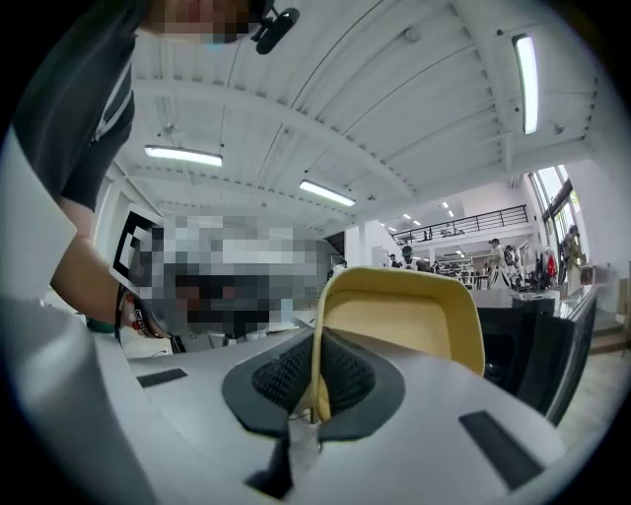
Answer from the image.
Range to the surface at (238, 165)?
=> 2.39 metres
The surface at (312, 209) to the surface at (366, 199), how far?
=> 1.56 metres
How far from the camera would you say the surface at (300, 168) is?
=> 2.58 metres
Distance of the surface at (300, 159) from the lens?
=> 2.35 metres
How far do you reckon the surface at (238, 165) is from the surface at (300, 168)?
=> 1.20 metres
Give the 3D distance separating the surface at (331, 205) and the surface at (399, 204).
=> 1.80 metres
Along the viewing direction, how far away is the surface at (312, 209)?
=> 4.29 metres
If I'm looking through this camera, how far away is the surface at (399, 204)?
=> 3.41 metres
